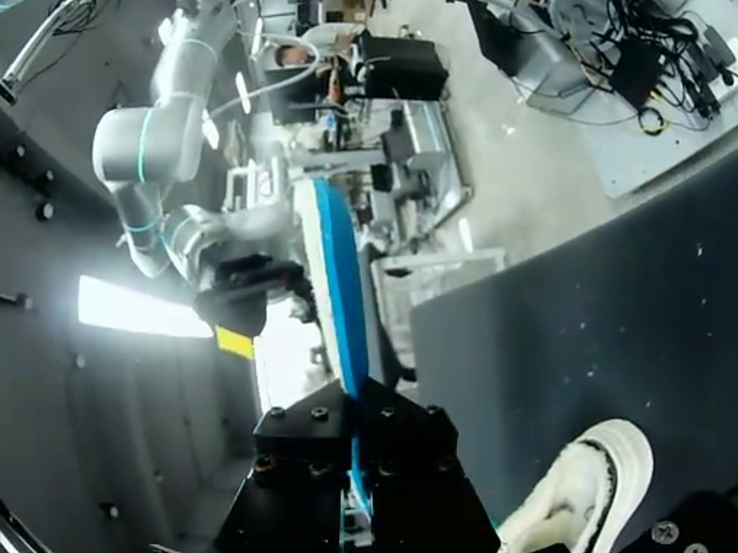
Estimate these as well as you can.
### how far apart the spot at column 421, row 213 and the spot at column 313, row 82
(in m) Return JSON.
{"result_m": 1.35}

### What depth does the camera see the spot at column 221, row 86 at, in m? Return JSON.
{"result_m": 4.23}

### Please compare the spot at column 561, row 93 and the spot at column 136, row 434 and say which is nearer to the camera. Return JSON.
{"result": "spot at column 561, row 93"}

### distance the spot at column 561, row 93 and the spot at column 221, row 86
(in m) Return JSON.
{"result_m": 5.54}

